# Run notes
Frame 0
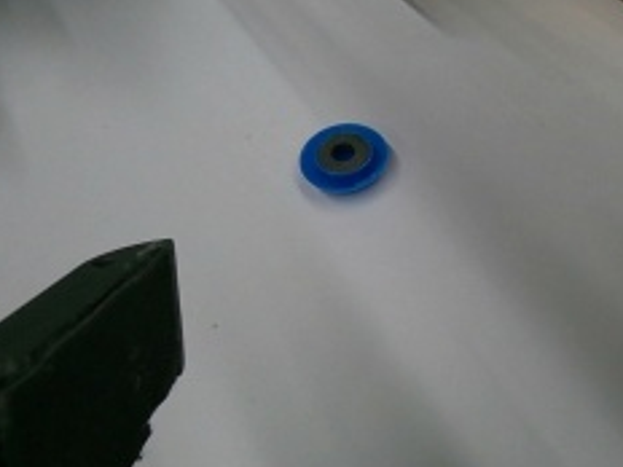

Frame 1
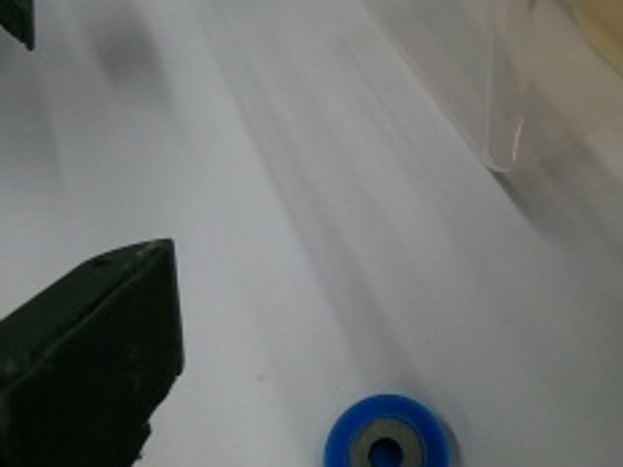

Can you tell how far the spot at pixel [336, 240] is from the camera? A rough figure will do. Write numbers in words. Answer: seven inches
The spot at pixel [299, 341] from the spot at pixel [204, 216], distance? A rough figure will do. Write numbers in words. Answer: two inches
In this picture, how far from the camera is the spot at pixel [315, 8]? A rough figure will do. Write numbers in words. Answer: nine inches
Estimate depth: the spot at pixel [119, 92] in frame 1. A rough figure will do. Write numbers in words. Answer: nine inches
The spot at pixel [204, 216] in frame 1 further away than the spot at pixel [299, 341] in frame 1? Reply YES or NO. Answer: YES
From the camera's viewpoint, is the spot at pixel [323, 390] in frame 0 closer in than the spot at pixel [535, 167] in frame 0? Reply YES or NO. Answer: YES
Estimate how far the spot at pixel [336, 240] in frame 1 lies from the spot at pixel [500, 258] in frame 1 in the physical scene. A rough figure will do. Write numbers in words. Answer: two inches
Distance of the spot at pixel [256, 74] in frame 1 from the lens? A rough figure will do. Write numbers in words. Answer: nine inches
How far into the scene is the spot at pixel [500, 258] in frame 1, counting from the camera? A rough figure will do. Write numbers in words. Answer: six inches
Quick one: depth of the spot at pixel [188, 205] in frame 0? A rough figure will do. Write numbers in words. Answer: eight inches
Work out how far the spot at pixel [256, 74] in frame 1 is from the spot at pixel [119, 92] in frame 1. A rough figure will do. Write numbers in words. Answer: two inches
